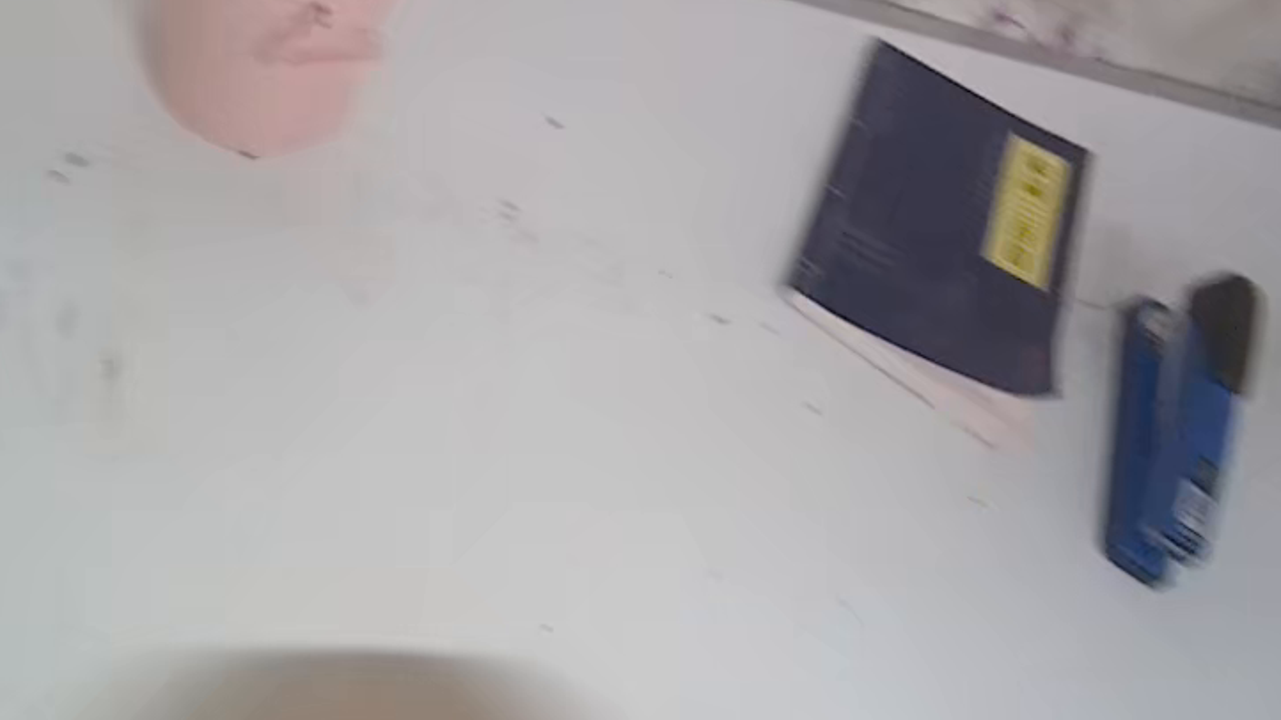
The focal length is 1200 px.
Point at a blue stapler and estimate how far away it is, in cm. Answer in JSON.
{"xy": [1189, 353], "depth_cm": 60.3}
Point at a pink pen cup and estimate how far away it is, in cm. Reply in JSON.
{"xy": [267, 29], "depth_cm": 44.7}
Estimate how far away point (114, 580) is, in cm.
41.6
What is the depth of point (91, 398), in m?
0.44
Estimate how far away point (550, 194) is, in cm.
55.9
